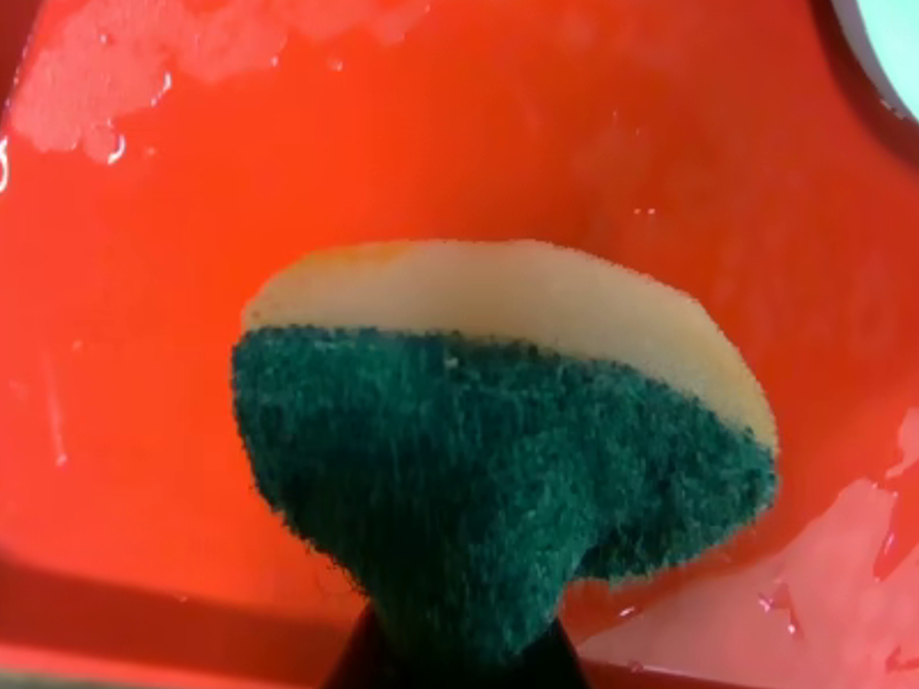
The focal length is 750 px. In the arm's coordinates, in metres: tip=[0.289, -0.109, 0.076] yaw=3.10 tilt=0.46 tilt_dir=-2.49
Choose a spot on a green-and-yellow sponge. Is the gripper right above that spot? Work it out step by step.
Green-and-yellow sponge: at (497, 437)
Spot straight below the gripper: (325, 418)
Error right in the image ≈ -0.005 m (measured in the arm's xy plane; from this camera angle, the point appears right of the landing spot)
Error up in the image ≈ 0.029 m (measured in the arm's xy plane; from this camera angle, the point appears below the landing spot)
Image right, in the arm's axes = (cos(yaw), sin(yaw)) = (cos(3.10), sin(3.10)) = (-0.999, 0.042)
Image up, in the arm's axes = (-sin(yaw), cos(yaw)) = (-0.042, -0.999)
Move = error right × image right + error up × image up = -0.005 × (-0.999, 0.042) + 0.029 × (-0.042, -0.999) = (0.004, -0.029) m
Target = tip + move = (0.289, -0.109) + (0.004, -0.029) = (0.293, -0.138) m
Length of the move = √(0.004² + (-0.029)²) = 0.029 m
Lined up (within 0.02 m)? 0.029 ≥ 0.02, so no
